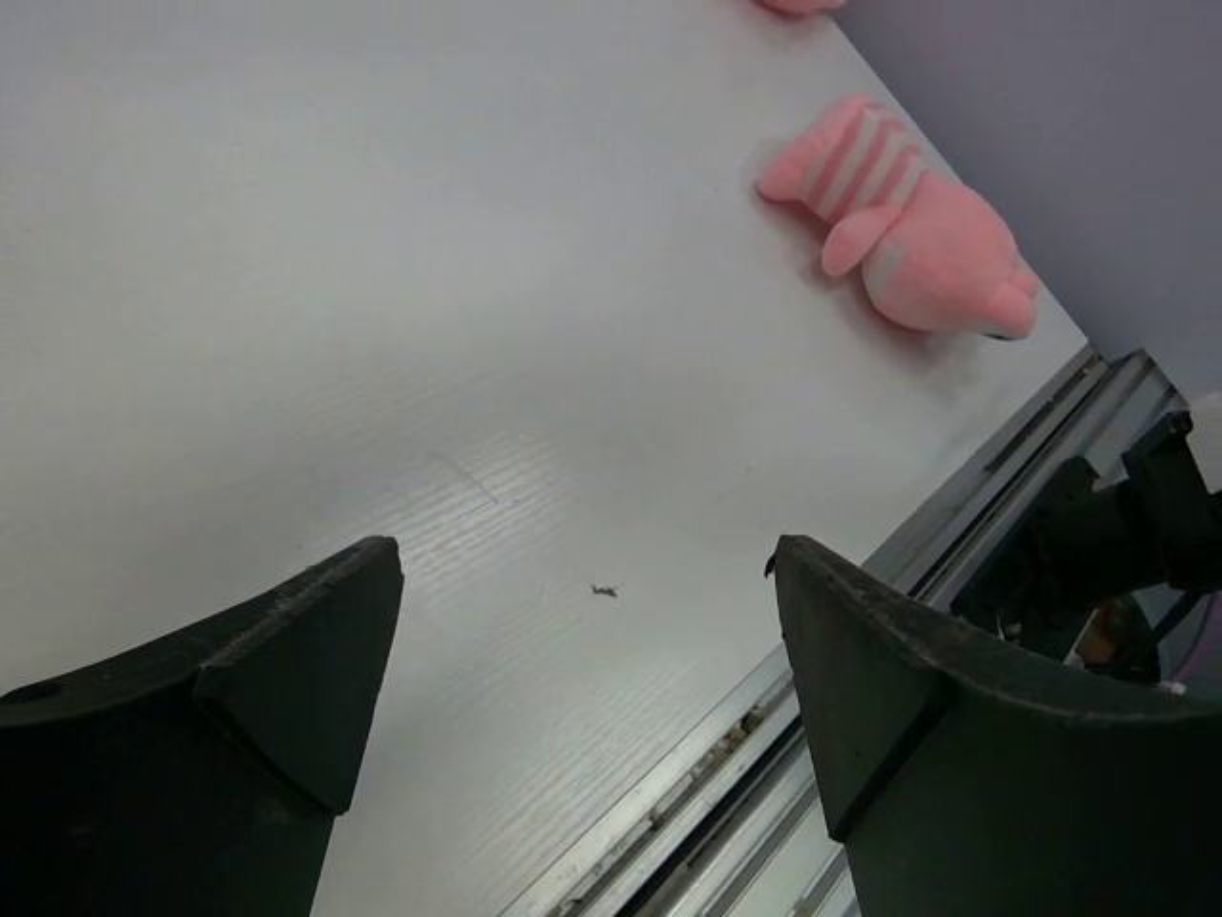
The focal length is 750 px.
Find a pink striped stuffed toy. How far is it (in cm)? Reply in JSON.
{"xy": [936, 253], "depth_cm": 45.2}
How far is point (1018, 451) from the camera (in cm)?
52.4
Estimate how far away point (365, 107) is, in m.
0.384
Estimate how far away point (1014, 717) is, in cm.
6.5
